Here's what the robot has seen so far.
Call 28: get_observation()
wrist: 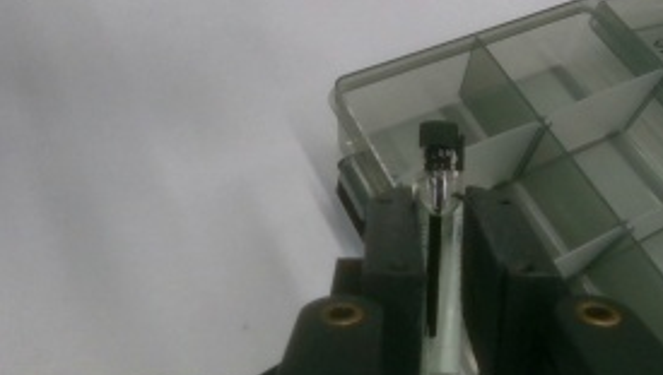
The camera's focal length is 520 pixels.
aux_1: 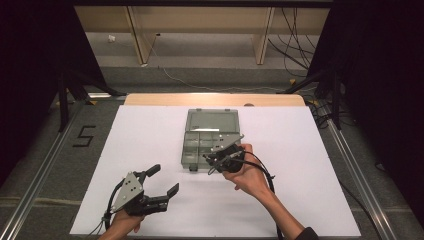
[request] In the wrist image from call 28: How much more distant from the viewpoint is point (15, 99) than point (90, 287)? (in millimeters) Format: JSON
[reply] {"estimate_mm": 44}
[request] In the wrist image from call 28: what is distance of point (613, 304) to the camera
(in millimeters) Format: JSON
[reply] {"estimate_mm": 68}
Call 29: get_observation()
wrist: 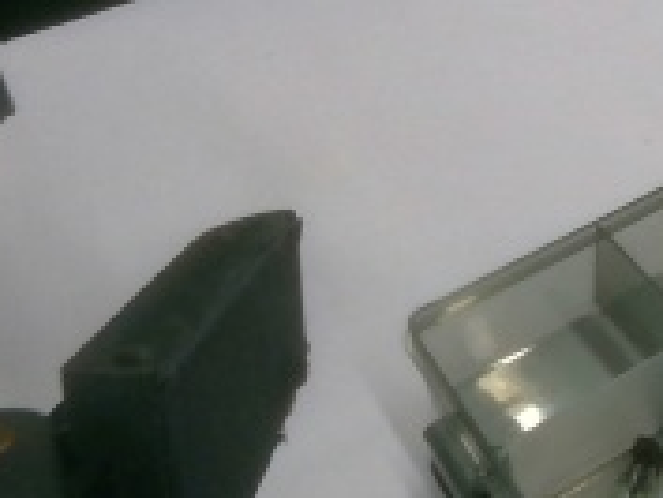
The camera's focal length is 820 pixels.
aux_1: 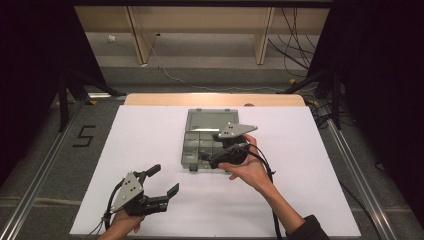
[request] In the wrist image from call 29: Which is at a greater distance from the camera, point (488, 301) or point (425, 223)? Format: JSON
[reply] {"estimate": "point (425, 223)"}
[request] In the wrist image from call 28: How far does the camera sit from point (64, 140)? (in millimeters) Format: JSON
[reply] {"estimate_mm": 234}
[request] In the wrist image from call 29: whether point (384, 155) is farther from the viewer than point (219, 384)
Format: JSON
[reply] {"estimate": true}
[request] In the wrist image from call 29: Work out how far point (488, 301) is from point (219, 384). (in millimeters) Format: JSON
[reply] {"estimate_mm": 171}
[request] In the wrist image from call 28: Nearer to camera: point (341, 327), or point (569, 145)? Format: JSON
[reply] {"estimate": "point (341, 327)"}
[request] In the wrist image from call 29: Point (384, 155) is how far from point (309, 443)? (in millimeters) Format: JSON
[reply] {"estimate_mm": 127}
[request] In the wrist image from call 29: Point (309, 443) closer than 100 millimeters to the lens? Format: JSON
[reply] {"estimate": false}
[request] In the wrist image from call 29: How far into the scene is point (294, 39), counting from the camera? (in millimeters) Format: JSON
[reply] {"estimate_mm": 400}
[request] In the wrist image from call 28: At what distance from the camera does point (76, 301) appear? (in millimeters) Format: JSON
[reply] {"estimate_mm": 199}
